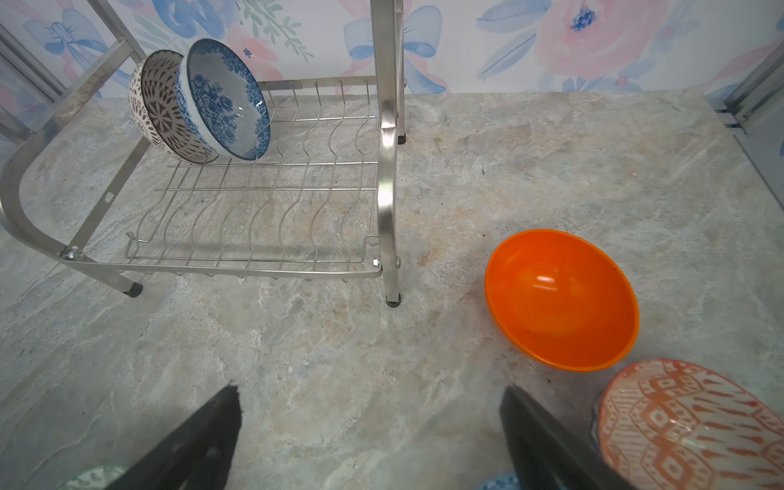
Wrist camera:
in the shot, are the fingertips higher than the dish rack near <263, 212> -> no
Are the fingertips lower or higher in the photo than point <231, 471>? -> higher
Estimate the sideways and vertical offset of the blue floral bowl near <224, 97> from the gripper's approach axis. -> left 195 mm; up 89 mm
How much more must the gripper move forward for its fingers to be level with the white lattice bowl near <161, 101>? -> 269 mm
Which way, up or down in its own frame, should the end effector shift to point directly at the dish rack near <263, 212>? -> down
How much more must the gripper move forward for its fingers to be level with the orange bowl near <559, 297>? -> 146 mm
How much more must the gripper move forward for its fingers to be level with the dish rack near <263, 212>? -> 286 mm
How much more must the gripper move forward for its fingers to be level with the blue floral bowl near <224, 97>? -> 330 mm
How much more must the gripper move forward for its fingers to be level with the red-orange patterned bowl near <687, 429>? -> 53 mm
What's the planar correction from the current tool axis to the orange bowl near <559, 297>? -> right 169 mm; down 65 mm
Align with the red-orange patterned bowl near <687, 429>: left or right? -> right
